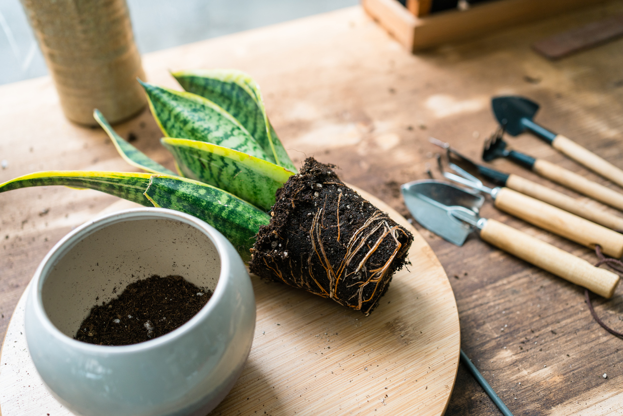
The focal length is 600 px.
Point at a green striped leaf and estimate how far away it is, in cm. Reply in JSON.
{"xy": [229, 170], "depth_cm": 37.3}
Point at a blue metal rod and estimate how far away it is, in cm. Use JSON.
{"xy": [539, 130], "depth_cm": 52.2}
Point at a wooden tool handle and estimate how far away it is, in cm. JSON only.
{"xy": [550, 258], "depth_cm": 40.3}
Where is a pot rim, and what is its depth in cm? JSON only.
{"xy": [108, 222], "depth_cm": 31.6}
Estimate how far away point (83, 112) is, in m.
0.55
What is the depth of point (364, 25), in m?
0.69
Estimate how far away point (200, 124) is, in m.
0.40
